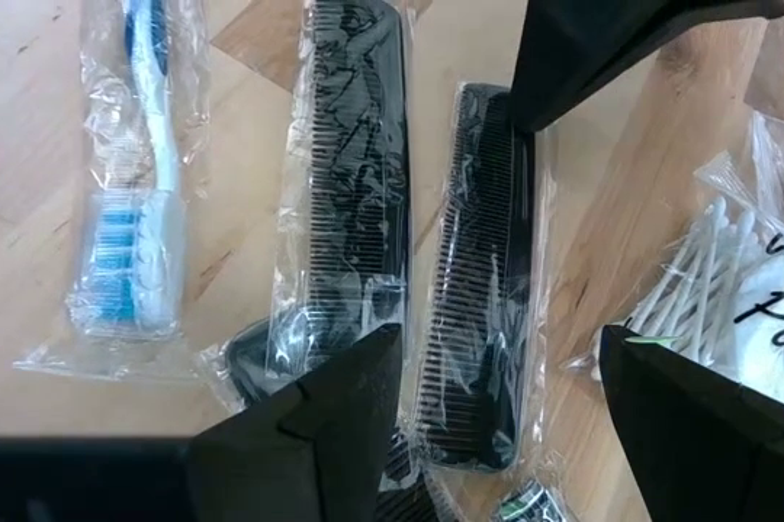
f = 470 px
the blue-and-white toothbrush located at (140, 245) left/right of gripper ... left
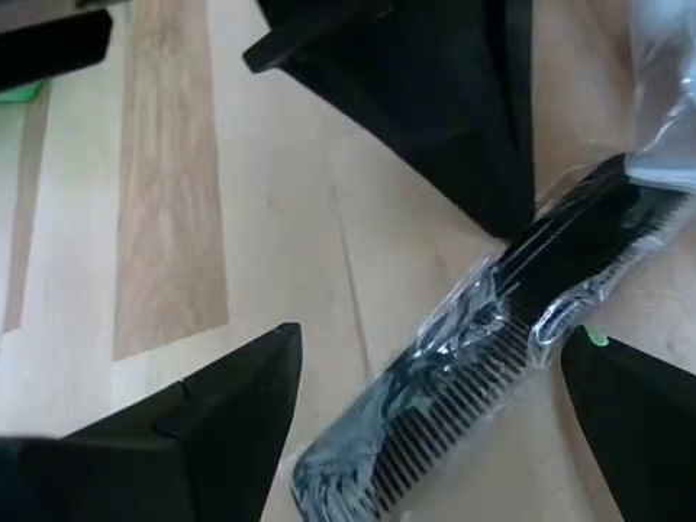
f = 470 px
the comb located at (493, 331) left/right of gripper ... right
